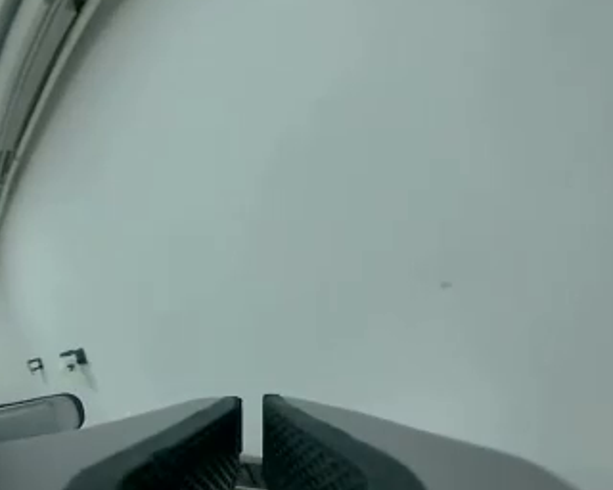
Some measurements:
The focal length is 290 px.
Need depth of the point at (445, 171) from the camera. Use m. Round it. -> 0.53 m
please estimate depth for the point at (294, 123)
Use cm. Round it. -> 64 cm
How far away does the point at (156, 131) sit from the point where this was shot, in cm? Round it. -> 84 cm
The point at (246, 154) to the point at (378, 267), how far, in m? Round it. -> 0.42 m
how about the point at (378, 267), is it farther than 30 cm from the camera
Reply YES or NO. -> YES
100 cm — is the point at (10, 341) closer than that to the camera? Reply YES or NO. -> NO
